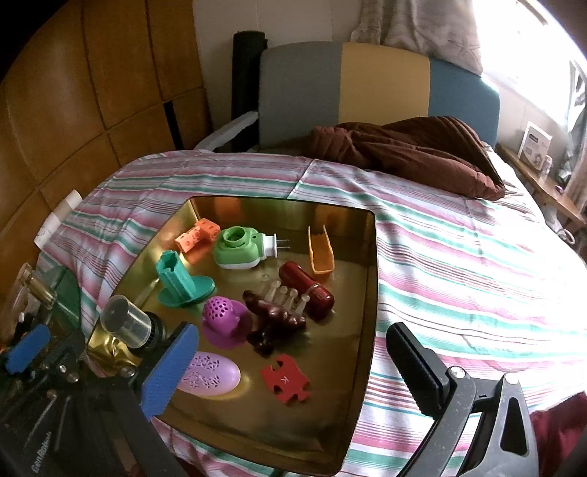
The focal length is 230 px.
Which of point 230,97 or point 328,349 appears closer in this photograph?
point 328,349

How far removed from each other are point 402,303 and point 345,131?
0.40m

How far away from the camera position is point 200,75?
0.97 metres

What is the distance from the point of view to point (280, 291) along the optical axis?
19.0 cm

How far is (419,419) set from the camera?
14.5cm

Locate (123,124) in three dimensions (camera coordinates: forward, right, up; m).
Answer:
(0.651, -0.749, 0.585)

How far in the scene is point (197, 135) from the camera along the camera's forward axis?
1.16m

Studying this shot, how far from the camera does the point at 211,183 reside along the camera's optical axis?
43.5 centimetres

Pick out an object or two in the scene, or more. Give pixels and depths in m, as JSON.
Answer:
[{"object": "orange holed block", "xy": [198, 234], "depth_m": 0.303}, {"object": "brown blanket", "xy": [403, 151], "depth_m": 0.401}, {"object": "gold tray", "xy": [352, 374], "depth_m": 0.187}, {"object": "purple perforated cap", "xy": [223, 319], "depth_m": 0.193}, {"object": "dark red capsule", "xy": [308, 290], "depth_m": 0.222}, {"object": "teal spool", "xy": [179, 282], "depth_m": 0.214}]

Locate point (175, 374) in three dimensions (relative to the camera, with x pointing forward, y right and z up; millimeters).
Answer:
(77, -50, -51)

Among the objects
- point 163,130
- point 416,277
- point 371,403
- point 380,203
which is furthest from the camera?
point 163,130

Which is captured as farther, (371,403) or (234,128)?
(234,128)

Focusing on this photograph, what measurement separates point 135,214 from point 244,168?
0.843 feet

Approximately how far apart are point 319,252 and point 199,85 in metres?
1.42

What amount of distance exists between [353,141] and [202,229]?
0.38m

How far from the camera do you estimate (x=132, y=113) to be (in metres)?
0.68

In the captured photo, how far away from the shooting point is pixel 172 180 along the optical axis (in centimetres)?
46.8

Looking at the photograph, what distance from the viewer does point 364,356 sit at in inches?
6.80
